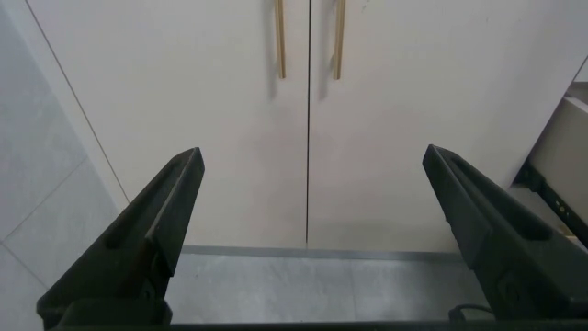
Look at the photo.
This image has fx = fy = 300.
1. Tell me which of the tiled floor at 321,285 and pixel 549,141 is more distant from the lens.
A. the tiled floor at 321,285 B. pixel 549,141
A. the tiled floor at 321,285
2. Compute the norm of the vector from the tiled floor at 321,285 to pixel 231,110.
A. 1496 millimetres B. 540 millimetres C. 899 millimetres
B. 540 millimetres
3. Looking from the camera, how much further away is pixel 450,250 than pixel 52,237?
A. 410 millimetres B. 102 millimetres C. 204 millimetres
C. 204 millimetres
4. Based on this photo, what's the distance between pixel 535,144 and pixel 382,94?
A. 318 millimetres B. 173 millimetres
A. 318 millimetres
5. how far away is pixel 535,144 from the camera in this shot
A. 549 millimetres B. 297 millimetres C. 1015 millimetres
A. 549 millimetres
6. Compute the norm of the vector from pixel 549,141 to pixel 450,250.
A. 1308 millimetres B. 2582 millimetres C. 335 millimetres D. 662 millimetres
C. 335 millimetres
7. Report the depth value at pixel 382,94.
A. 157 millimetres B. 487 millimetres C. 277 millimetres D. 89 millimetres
B. 487 millimetres
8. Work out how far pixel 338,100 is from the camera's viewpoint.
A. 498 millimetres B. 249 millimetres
A. 498 millimetres
